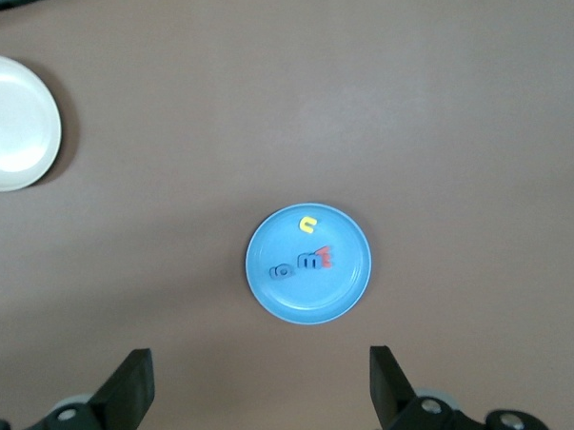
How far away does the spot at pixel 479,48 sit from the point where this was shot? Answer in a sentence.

I'd say 559 mm.

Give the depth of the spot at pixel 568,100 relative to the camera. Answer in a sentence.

The camera is 568 mm from the spot at pixel 568,100.

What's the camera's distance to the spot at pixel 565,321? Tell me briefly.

Maybe 616 mm.

